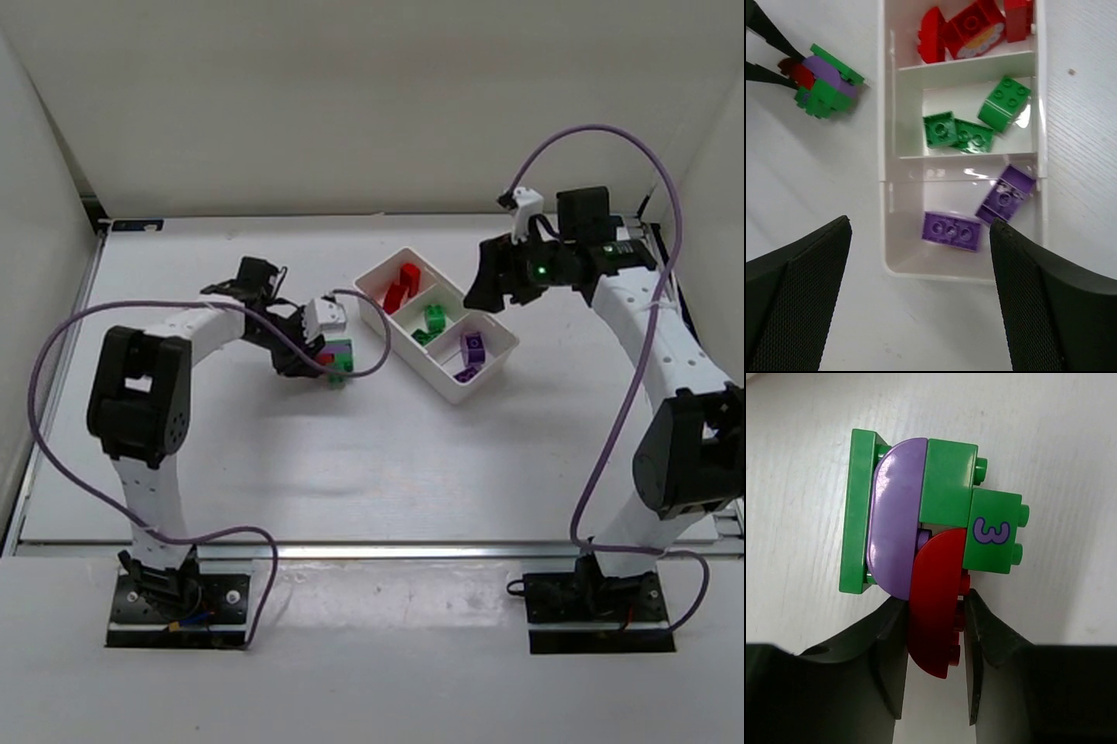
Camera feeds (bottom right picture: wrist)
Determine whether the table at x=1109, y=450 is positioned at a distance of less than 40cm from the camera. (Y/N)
Y
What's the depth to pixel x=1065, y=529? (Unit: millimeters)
168
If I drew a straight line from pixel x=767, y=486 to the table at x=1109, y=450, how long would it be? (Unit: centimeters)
19.0
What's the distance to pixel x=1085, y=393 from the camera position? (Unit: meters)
0.159
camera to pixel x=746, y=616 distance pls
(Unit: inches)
7.0
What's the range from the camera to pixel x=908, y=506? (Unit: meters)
0.119
